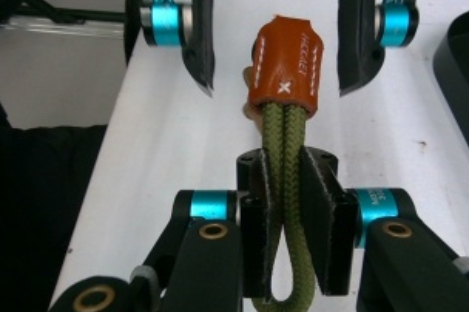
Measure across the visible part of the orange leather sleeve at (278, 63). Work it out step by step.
Actual span ≈ 1.9 cm
Edge pixels: (254, 61), (320, 69)
Span in pixels = √((320 - 254)² + (69 - 61)²) = 66 px
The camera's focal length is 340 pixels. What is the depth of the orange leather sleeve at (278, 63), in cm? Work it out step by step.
Distance = focal length · actual span / span in pixels = 340 · 1.9 / 66 = 9.8 cm
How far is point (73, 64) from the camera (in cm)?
117.0
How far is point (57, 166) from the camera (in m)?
0.403
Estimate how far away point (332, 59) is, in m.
0.336
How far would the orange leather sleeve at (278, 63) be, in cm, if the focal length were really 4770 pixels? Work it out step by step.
Distance = focal length · actual span / span in pixels = 4770 · 1.9 / 66 = 137.3 cm
